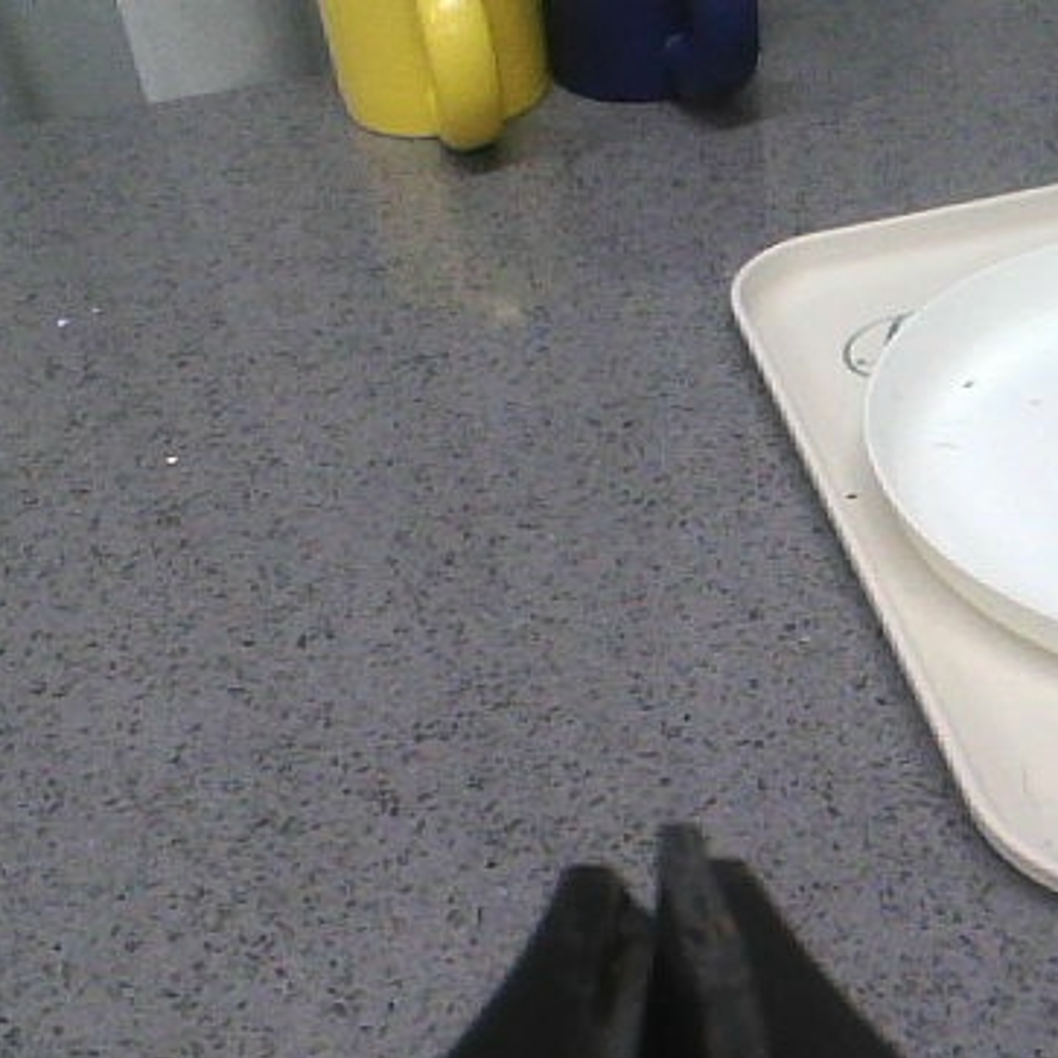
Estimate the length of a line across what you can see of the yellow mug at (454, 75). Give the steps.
Actual span ≈ 8.4 cm
Edge pixels: (336, 75), (546, 75)
Apparent span = 546 - 336 = 210 px
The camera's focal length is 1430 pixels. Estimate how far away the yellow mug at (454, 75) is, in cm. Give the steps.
Depth = focal length * actual span / apparent span = 1430 * 8.4 / 210 = 57.2 cm
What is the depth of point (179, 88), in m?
0.63
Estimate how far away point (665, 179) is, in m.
0.53
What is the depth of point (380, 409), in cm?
43.4
